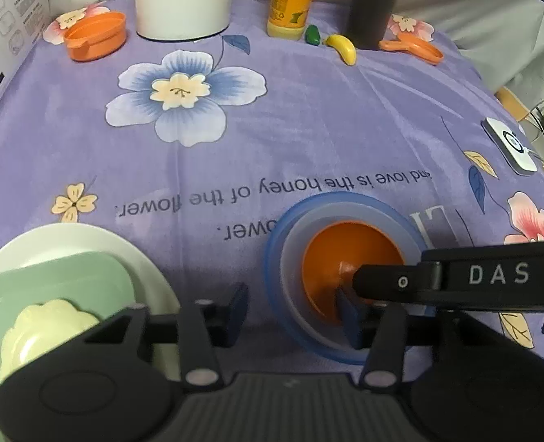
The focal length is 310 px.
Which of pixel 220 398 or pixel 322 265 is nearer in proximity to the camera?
pixel 220 398

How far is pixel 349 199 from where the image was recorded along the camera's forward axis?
0.565ft

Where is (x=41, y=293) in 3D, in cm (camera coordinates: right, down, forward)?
(-15.6, 4.9, 15.6)

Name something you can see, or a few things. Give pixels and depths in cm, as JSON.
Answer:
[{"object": "green square dish", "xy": [62, 276], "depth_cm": 16.4}, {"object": "blue bowl", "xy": [287, 274], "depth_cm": 15.2}]

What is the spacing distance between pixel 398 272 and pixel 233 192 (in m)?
0.15

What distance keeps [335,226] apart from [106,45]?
36.9cm

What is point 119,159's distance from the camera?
0.771 ft

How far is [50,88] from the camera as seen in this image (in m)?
0.27

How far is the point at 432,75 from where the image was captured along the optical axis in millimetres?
398

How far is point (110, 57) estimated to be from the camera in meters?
0.32

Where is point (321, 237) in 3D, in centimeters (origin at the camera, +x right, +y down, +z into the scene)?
(2.7, 0.9, 16.3)

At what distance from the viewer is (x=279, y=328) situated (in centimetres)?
18.3

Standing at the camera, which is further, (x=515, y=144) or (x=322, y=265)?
(x=515, y=144)

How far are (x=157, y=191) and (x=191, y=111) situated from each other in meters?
0.10

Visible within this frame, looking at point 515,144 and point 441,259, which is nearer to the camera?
point 441,259

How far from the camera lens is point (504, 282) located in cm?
7.1

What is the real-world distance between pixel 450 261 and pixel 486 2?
70.9cm

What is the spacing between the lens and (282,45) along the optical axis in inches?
14.58
